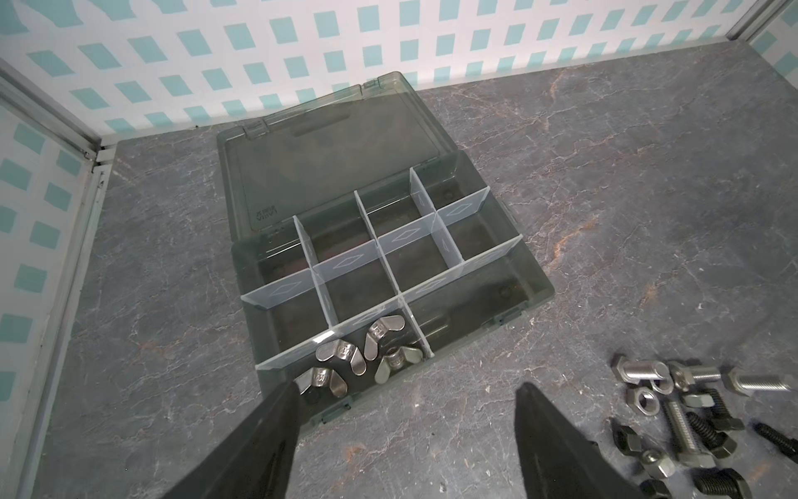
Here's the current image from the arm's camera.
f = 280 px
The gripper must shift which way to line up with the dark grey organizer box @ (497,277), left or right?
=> I'm going with right.
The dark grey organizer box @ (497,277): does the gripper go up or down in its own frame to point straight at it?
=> You'd move down.
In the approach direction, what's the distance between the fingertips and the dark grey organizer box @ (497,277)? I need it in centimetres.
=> About 22.3 cm, forward only.
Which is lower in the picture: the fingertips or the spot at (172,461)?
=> The spot at (172,461) is lower in the picture.
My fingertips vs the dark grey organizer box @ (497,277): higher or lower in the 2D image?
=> The fingertips are lower in the 2D image.
